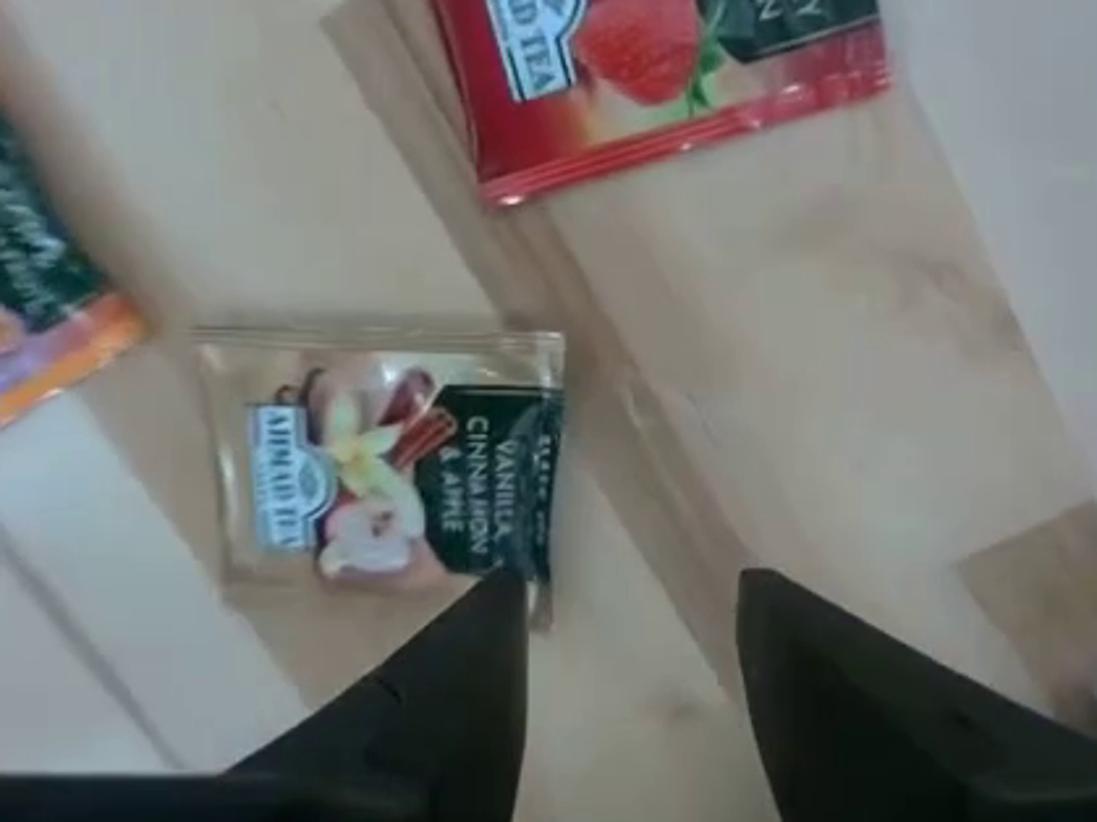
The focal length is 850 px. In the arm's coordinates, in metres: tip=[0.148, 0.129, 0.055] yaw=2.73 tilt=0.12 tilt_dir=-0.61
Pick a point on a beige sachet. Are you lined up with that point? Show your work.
Beige sachet: at (388, 467)
Where the gripper would land: (642, 436)
Error right in the image ≈ -0.052 m
Error up in the image ≈ -0.008 m
Image right, in the arm's axes = (cos(yaw), sin(yaw)) = (cos(2.73), sin(2.73)) = (-0.916, 0.400)
Image up, in the arm's axes = (-sin(yaw), cos(yaw)) = (-0.400, -0.916)
Move = error right × image right + error up × image up = -0.052 × (-0.916, 0.400) + (-0.008) × (-0.400, -0.916) = (0.051, -0.013) m
Goal = tip + move = (0.148, 0.129) + (0.051, -0.013) = (0.199, 0.116) m
Length of the move = √(0.051² + (-0.013)²) = 0.053 m
Lined up (within 0.02 m)? 0.053 ≥ 0.02, so no
